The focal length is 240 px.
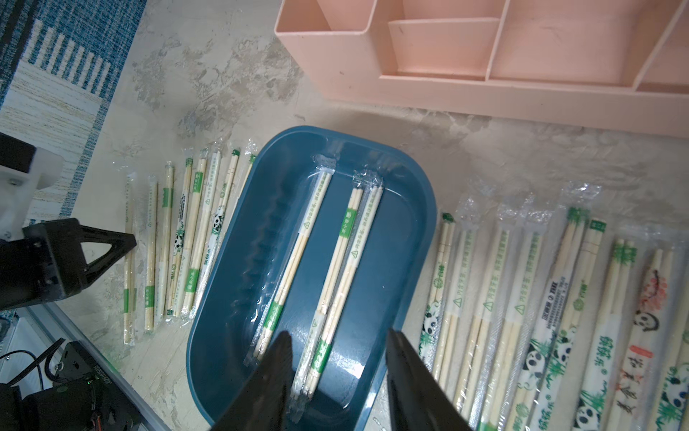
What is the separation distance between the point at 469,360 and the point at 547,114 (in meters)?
0.19

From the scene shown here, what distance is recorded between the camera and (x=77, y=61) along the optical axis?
46.6cm

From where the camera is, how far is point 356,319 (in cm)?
23.3

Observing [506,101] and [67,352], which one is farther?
[67,352]

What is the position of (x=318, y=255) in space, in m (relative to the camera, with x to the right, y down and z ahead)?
(-0.023, 0.041, 0.256)

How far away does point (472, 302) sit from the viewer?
19.7cm

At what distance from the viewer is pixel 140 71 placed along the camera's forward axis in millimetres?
447

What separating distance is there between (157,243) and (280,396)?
0.37m

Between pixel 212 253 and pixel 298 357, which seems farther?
pixel 212 253

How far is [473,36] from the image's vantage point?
0.18 m

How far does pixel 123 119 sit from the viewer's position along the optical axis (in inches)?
17.46

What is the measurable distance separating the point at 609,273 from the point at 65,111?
0.81 metres

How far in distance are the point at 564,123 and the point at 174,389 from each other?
1.593 feet

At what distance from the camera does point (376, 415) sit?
0.21m

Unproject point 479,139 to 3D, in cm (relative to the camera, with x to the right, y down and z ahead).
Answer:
(12.6, -6.2, 21.7)

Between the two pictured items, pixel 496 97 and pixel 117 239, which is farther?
pixel 117 239

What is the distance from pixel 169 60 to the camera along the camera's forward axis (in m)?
0.42

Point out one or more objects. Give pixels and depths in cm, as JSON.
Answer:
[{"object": "paired disposable chopsticks", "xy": [345, 253], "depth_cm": 24.4}, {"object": "storage box", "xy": [395, 253], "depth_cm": 22.8}]
